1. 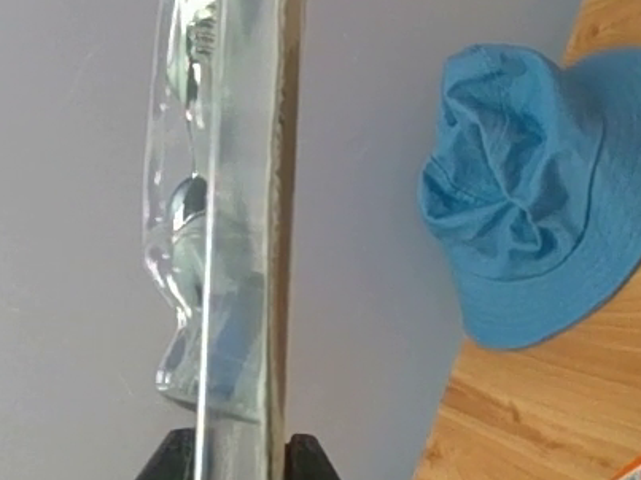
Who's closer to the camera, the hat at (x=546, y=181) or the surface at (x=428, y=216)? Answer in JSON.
{"result": "hat at (x=546, y=181)"}
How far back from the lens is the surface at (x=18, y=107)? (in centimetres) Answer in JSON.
{"result_cm": 77.4}
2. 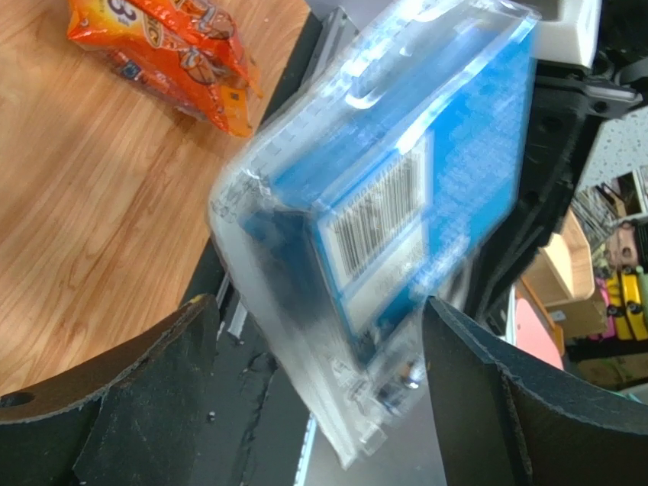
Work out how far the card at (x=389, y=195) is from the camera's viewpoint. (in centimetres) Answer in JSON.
{"result_cm": 11.7}
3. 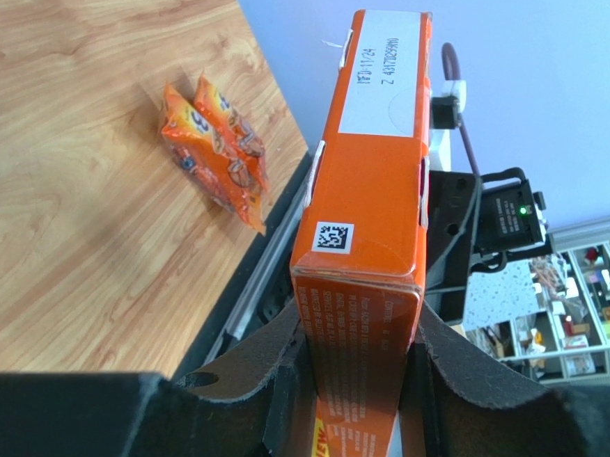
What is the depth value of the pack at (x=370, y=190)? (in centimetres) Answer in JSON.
{"result_cm": 9.1}
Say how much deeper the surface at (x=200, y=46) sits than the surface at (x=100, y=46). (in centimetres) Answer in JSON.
{"result_cm": 13.7}
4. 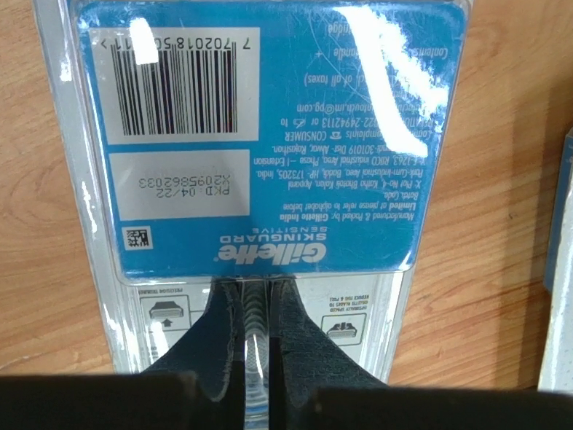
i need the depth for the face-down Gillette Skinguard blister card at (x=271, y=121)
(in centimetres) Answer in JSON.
{"result_cm": 10.4}
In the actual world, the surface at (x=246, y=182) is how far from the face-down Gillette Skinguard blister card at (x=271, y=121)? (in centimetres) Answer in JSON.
{"result_cm": 1.6}
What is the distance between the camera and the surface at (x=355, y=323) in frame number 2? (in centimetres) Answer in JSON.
{"result_cm": 13.4}
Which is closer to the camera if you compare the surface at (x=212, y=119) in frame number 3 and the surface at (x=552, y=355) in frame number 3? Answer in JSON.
{"result": "surface at (x=212, y=119) in frame number 3"}
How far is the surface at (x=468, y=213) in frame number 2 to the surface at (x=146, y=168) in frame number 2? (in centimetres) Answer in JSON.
{"result_cm": 29.6}
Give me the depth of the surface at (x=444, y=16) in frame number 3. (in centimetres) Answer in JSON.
{"result_cm": 64.0}
